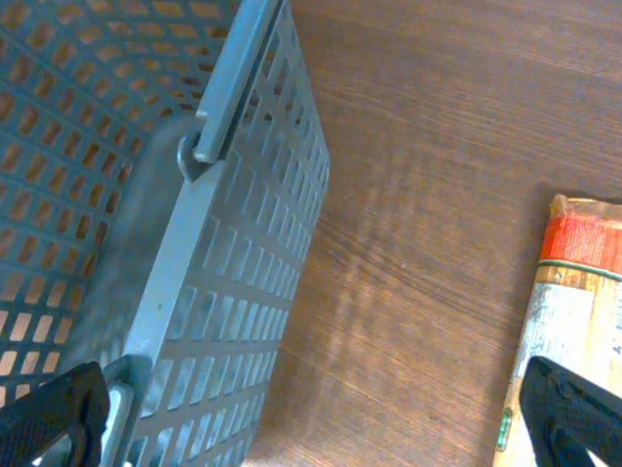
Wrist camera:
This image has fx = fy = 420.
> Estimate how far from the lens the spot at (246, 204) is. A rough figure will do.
22cm
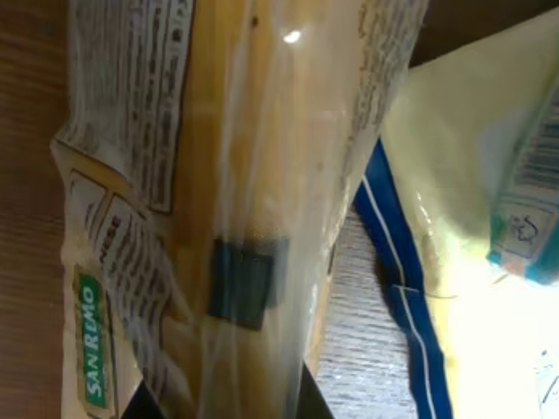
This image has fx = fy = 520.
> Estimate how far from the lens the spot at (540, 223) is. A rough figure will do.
12cm
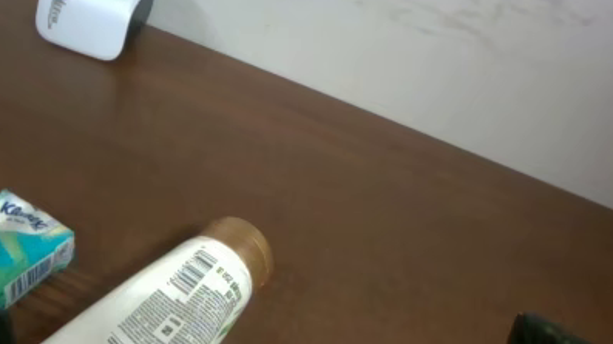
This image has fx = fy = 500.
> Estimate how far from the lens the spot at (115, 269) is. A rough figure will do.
29cm
